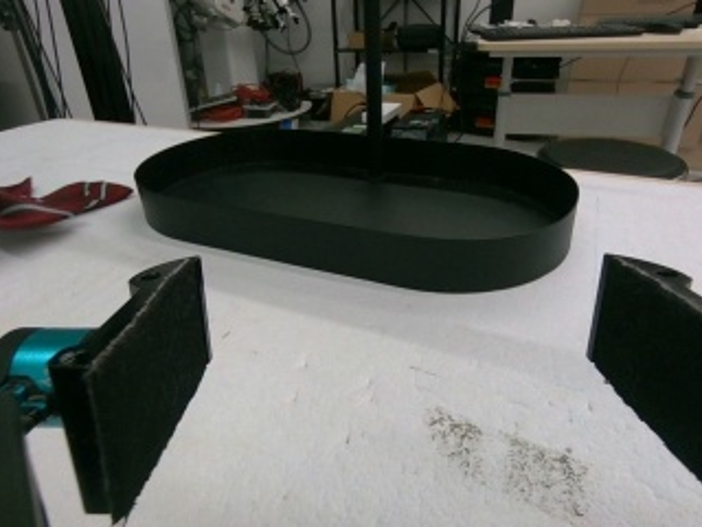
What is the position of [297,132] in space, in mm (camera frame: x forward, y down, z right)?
(398, -109, -45)

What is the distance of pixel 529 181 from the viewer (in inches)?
12.67

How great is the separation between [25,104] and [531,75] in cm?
222.4

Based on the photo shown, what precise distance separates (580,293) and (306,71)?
3.094 m

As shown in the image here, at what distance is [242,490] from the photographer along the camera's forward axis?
146 millimetres

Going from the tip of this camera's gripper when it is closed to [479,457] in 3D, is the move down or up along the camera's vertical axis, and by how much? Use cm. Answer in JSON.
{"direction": "down", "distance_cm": 5.6}

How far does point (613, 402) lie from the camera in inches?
6.75

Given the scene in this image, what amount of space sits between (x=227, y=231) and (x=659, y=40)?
1.392 meters

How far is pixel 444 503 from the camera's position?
0.140 metres

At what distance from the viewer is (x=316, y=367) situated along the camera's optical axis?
0.194 m

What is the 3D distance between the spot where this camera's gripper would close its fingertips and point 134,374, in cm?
5.9

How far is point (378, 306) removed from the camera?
0.230 metres

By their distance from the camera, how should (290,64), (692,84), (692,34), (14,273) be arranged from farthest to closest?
(290,64) → (692,84) → (692,34) → (14,273)

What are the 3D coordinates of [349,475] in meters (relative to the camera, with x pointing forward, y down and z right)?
(0.150, 0.067, 0.000)

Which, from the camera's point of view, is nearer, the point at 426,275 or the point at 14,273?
the point at 426,275

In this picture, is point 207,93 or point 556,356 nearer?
point 556,356

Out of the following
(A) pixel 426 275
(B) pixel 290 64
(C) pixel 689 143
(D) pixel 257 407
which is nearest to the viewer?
(D) pixel 257 407

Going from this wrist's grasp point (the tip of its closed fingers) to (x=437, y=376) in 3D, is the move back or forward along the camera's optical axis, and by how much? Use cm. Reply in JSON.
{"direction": "forward", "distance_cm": 7.4}

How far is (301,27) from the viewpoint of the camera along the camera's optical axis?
292.0 centimetres

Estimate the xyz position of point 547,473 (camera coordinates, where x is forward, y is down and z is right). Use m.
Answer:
(0.148, 0.065, 0.061)

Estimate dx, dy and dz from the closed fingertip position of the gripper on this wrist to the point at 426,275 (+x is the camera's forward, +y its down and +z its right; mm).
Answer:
(122, -1, 29)

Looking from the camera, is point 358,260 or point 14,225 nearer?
point 358,260

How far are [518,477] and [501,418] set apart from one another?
0.078 ft

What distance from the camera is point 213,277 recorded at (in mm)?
259

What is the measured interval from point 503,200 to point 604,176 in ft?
0.327

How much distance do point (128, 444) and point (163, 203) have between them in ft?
0.790

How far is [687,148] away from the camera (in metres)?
2.123
